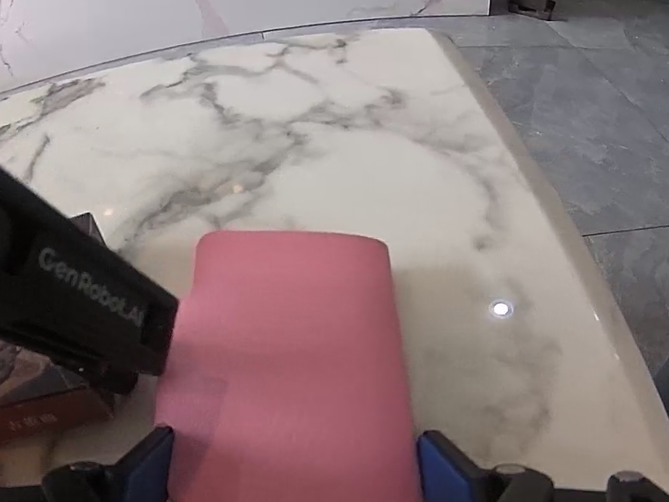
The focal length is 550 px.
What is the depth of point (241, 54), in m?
0.339
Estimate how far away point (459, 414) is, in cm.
17.0
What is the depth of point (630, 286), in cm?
69.0
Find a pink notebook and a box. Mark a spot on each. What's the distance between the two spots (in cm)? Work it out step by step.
Pink notebook: at (295, 376), depth ~ 14.2 cm
Box: at (33, 398), depth ~ 16.1 cm
Offset across the image ~ 8.6 cm
Depth offset = 16.1 - 14.2 = 1.9 cm
Distance = sqrt(offset across the image**2 + depth offset**2) = sqrt(8.6**2 + 1.9**2) = 8.8 cm
